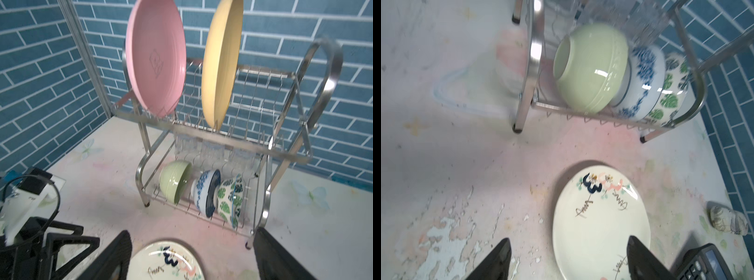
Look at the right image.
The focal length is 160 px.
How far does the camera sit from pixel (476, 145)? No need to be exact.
About 23 centimetres from the camera.
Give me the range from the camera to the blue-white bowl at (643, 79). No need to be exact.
Estimated at 24 centimetres.
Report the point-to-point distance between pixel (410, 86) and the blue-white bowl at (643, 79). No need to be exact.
About 33 centimetres apart.
